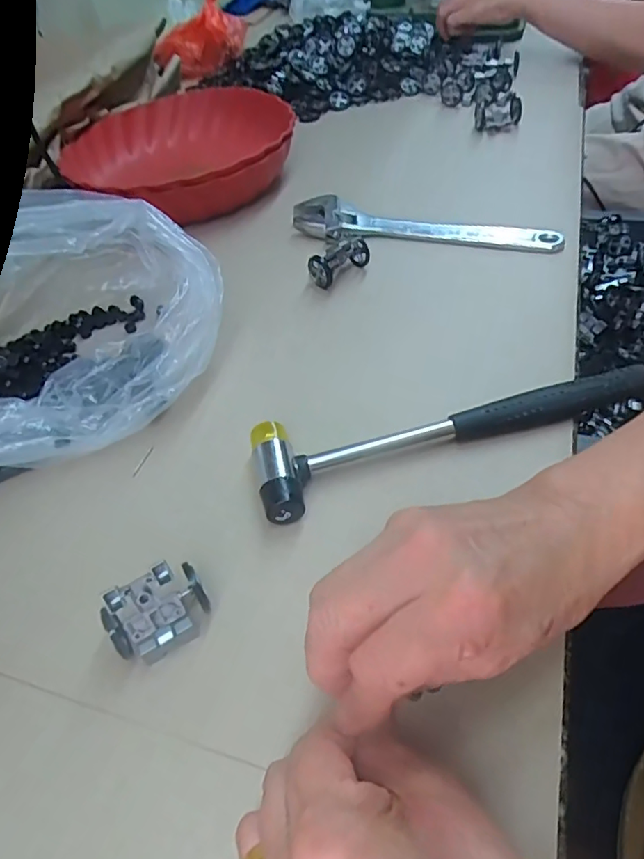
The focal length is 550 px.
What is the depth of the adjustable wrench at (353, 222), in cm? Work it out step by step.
Opposite edges: (292, 217), (562, 234)
Physical size parallel to the image plane ≈ 24.7 cm
Size in pixels = √((562 - 292)² + (234 - 217)²) = 271 px
Distance = focal length × physical size / size in pixels = 550 × 24.7 / 271 = 50.1 cm
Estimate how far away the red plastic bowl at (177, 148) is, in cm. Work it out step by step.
Opposite edges: (72, 185), (295, 115)
Physical size parallel to the image plane ≈ 25.7 cm
Size in pixels = √((295 - 72)² + (185 - 115)²) = 234 px
Distance = focal length × physical size / size in pixels = 550 × 25.7 / 234 = 60.4 cm
